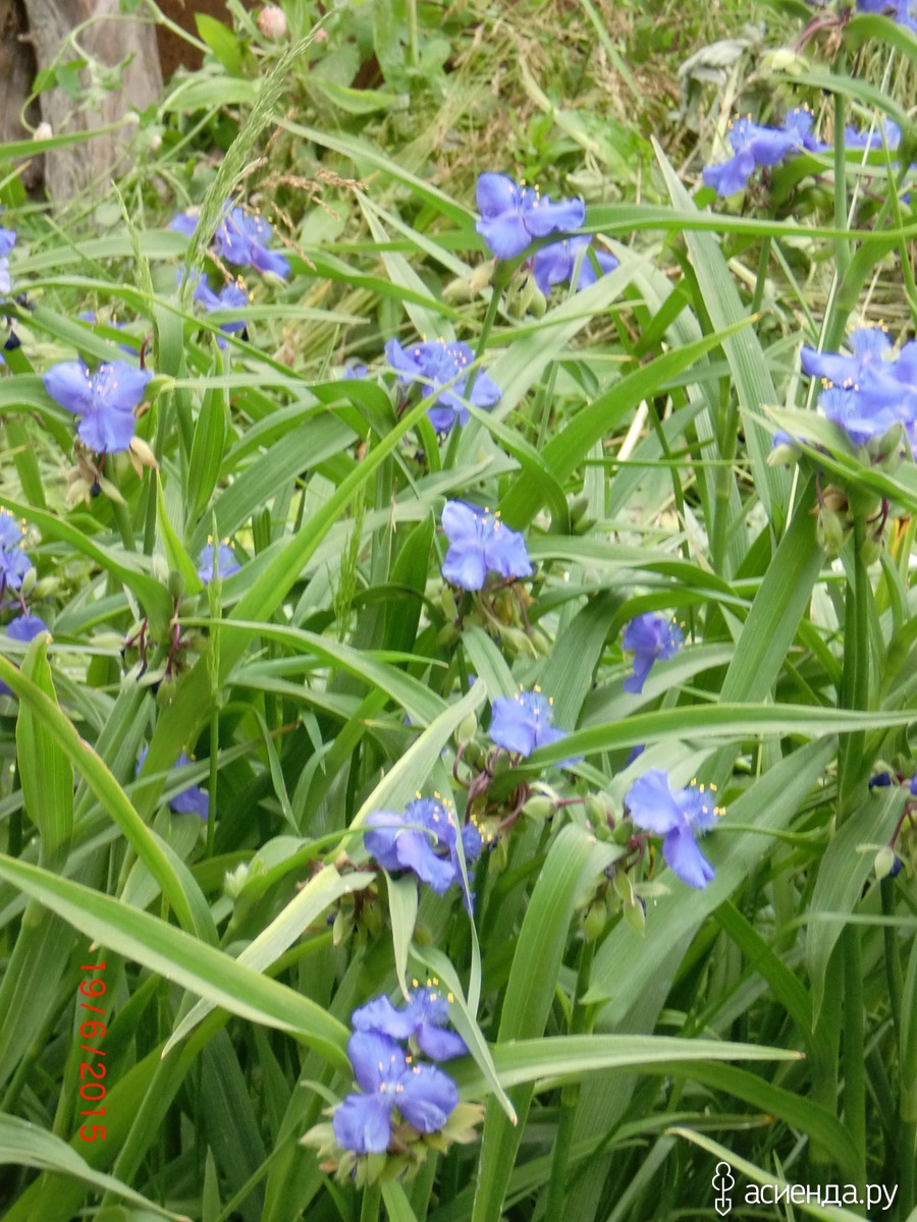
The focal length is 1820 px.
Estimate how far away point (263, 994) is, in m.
0.614
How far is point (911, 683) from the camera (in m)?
0.786
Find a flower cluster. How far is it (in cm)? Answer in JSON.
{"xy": [397, 1070], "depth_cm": 62.4}
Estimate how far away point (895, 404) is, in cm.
70.3
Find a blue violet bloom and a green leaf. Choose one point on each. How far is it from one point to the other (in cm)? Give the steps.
Blue violet bloom: at (424, 842), depth ≈ 65.5 cm
Green leaf: at (45, 765), depth ≈ 70.7 cm
Offset across the image ≈ 15.0 cm
Depth offset = 70.7 - 65.5 = 5.2 cm
Straight-line distance = sqrt(offset across the image^2 + depth offset^2) = sqrt(15.0^2 + 5.2^2) = 15.9 cm
